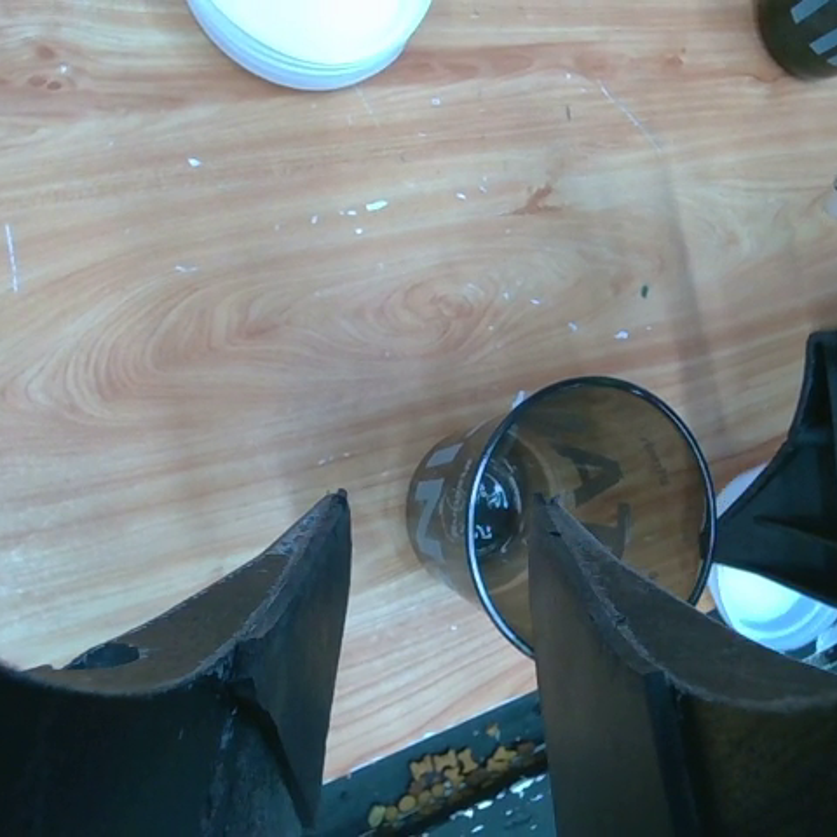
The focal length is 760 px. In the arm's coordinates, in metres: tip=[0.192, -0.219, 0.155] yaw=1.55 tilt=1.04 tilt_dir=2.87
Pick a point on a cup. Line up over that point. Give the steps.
Cup: at (553, 452)
Going straight down, the gripper lands at: (289, 507)
Error right in the picture ≈ 0.092 m
Error up in the picture ≈ 0.022 m
Picture right, in the arm's axes = (cos(yaw), sin(yaw)) = (cos(1.55), sin(1.55)) = (0.021, 1.000)
Picture up, in the arm's axes = (-sin(yaw), cos(yaw)) = (-1.000, 0.021)
Move = error right × picture right + error up × picture up = 0.092 × (0.021, 1.000) + 0.022 × (-1.000, 0.021) = (-0.020, 0.092) m
New position = tip + move = (0.192, -0.219) + (-0.020, 0.092) = (0.172, -0.127) m
Distance to move = √((-0.020)² + 0.092²) = 0.094 m
Lined up to begin with (within 0.02 m)? 0.094 ≥ 0.02, so no
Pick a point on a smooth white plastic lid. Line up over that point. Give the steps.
Smooth white plastic lid: at (768, 611)
Going straight down, the gripper lands at: (289, 507)
Error right in the picture ≈ 0.234 m
Error up in the picture ≈ -0.049 m
Picture right, in the arm's axes = (cos(yaw), sin(yaw)) = (cos(1.55), sin(1.55)) = (0.021, 1.000)
Picture up, in the arm's axes = (-sin(yaw), cos(yaw)) = (-1.000, 0.021)
Move = error right × picture right + error up × picture up = 0.234 × (0.021, 1.000) + (-0.049) × (-1.000, 0.021) = (0.054, 0.233) m
New position = tip + move = (0.192, -0.219) + (0.054, 0.233) = (0.246, 0.014) m
Distance to move = √(0.054² + 0.233²) = 0.239 m
Lined up to begin with (within 0.02 m)? 0.239 ≥ 0.02, so no
